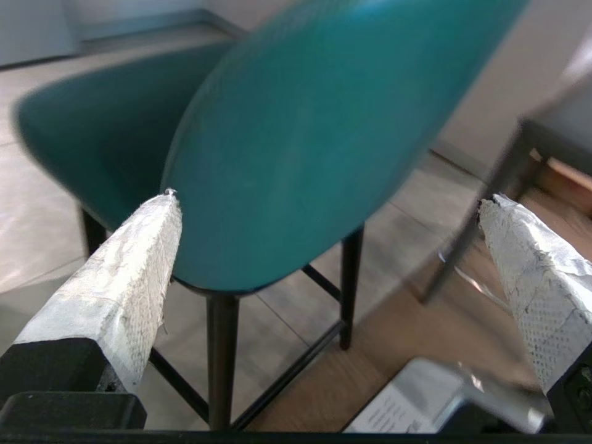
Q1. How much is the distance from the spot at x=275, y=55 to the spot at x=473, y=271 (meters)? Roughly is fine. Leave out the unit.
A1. 1.20

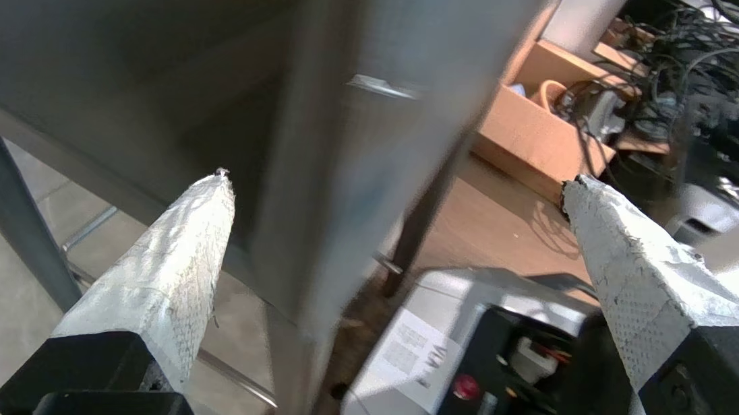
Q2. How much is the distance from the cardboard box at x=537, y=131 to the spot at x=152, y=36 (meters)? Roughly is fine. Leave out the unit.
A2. 0.87

